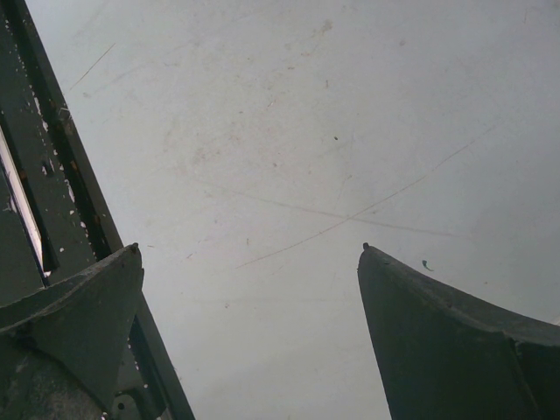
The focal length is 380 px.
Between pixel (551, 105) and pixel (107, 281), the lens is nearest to pixel (107, 281).
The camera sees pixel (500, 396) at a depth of 6.7 cm.
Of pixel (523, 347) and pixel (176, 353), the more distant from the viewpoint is pixel (176, 353).
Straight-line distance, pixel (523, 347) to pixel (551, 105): 36.2 cm.
